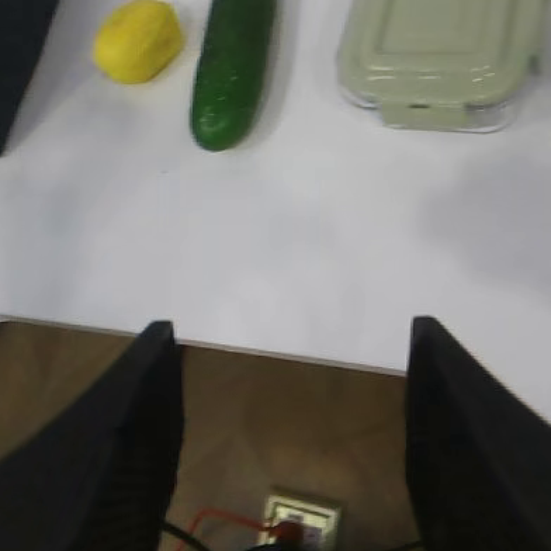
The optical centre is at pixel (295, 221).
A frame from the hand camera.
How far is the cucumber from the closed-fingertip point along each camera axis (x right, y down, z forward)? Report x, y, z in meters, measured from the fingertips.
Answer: (-0.033, -0.167, 0.330)
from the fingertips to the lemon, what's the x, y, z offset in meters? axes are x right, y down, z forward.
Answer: (-0.105, -0.153, 0.356)
